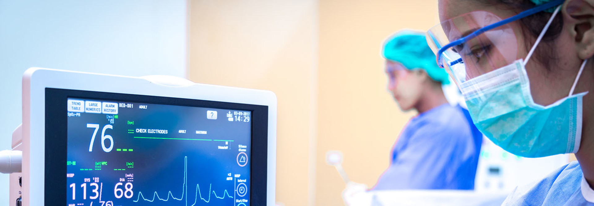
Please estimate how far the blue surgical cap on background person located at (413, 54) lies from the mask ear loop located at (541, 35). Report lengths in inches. Around 41.1 inches
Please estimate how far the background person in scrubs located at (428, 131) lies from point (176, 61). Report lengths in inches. Around 29.9 inches
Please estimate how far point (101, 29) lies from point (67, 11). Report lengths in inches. Around 3.4 inches
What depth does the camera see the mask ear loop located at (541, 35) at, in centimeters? Around 74.9 centimeters
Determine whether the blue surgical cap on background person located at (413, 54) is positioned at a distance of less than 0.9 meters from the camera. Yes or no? No
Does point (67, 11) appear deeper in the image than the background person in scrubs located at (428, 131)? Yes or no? No
